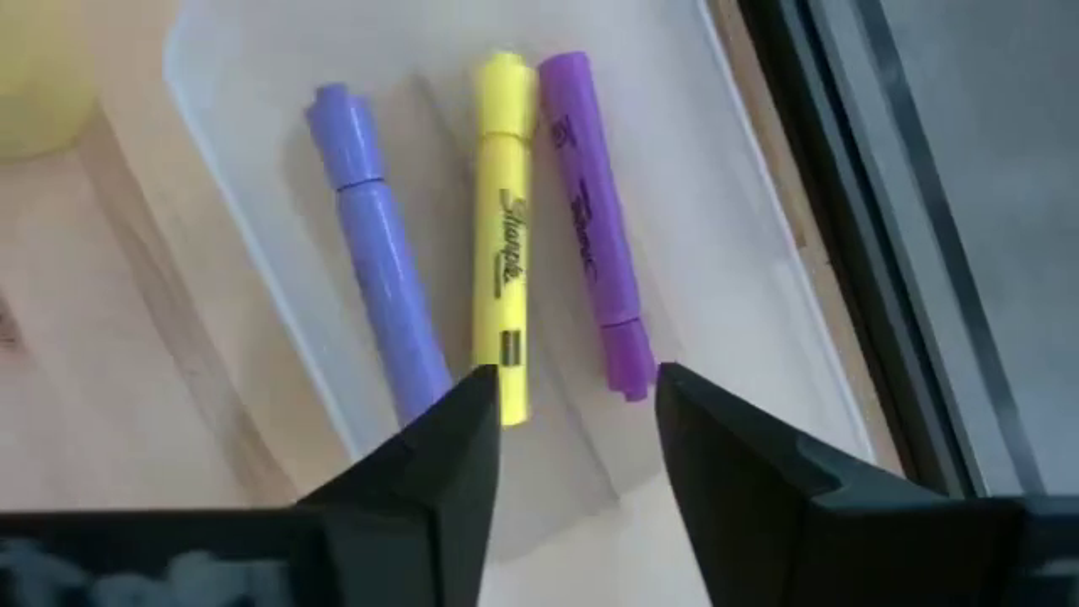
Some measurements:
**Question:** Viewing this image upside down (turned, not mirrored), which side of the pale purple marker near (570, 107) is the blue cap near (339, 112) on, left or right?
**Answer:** Right

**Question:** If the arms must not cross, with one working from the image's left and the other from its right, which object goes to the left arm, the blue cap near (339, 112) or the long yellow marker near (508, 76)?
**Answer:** The blue cap

